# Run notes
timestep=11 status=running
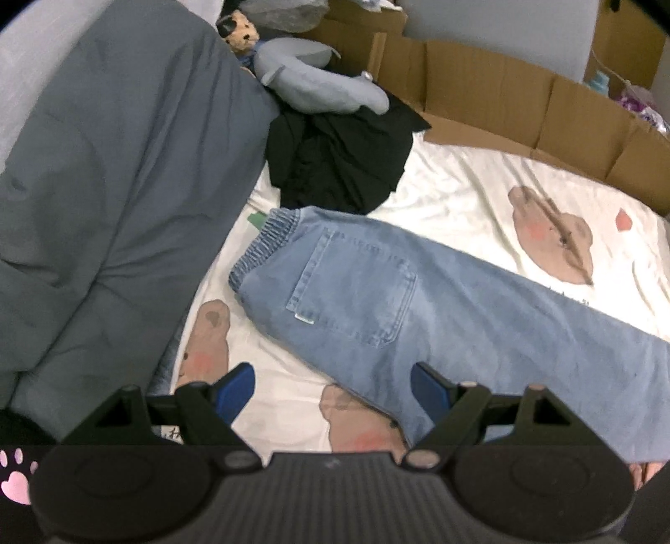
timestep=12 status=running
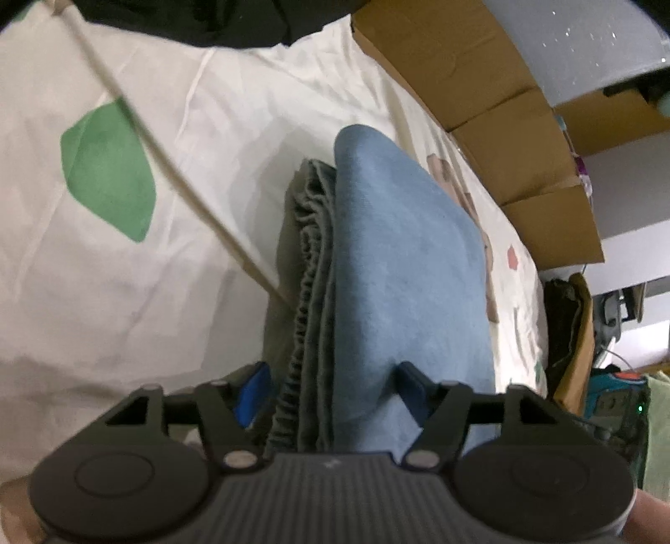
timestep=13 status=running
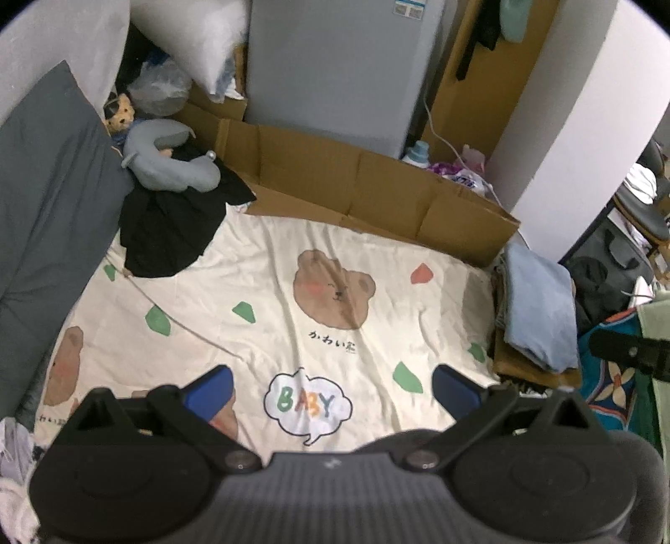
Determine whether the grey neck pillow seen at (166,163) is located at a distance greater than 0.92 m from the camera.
no
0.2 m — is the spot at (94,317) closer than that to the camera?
no
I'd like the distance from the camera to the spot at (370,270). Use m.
0.786 m
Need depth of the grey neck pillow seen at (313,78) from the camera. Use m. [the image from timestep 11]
0.471 m
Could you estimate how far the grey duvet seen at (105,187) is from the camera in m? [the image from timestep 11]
0.334 m
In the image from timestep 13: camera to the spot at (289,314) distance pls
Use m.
0.671 m
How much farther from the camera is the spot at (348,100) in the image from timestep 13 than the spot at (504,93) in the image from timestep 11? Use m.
0.170 m
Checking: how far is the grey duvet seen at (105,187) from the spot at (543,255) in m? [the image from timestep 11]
0.717 m
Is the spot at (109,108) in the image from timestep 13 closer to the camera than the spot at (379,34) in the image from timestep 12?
no
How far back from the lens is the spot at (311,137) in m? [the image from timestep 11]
0.552 m
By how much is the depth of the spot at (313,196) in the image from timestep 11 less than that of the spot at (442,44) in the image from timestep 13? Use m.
0.143 m
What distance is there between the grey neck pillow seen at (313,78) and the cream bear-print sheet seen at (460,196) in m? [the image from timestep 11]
0.350 m
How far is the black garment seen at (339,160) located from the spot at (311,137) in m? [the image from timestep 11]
0.083 m
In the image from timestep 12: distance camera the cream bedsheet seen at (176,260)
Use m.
0.148 m
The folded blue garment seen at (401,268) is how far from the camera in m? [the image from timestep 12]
0.175 m
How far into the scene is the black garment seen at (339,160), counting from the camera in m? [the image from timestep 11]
0.530 m
